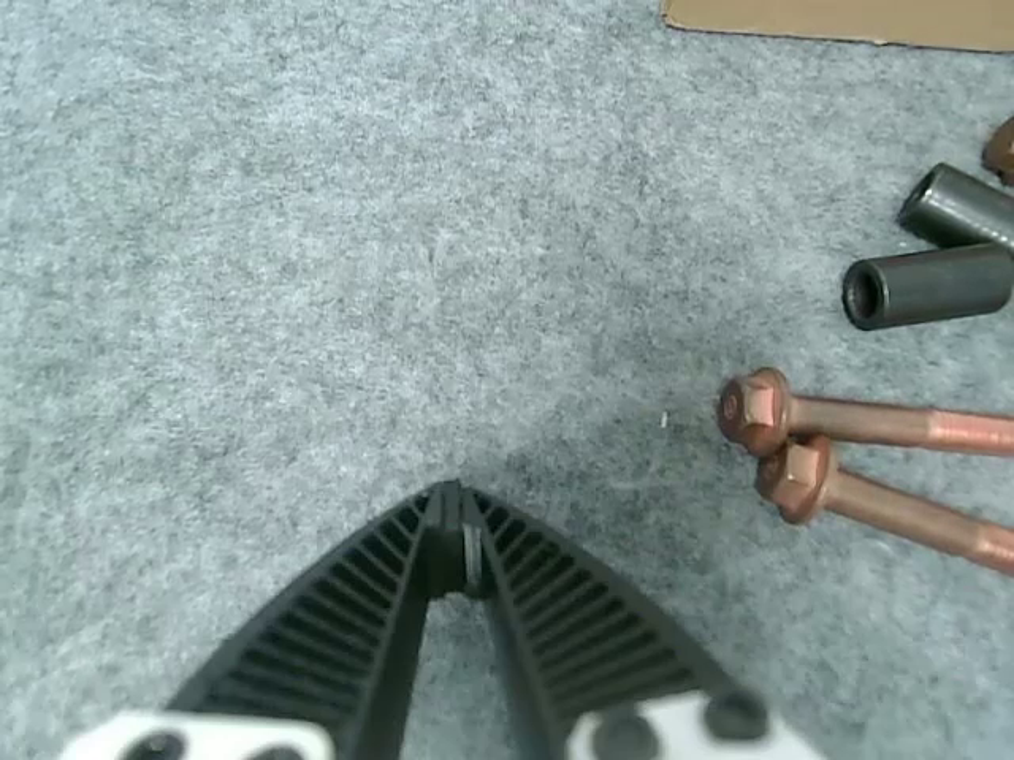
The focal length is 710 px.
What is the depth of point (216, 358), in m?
0.17
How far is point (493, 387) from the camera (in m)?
0.17
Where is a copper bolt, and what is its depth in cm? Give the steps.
Pixel: (762, 412)
Opposite edges: (718, 412), (957, 412)
Size in pixels = 957 - 718 = 239 px
Real size: about 5.5 cm
Distance = focal length * real size / size in pixels = 710 * 5.5 / 239 = 16.3 cm
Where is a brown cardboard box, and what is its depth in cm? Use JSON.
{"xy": [973, 24], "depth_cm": 21.1}
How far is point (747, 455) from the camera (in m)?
0.17
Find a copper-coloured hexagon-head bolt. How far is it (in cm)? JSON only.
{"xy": [998, 157], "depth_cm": 19.7}
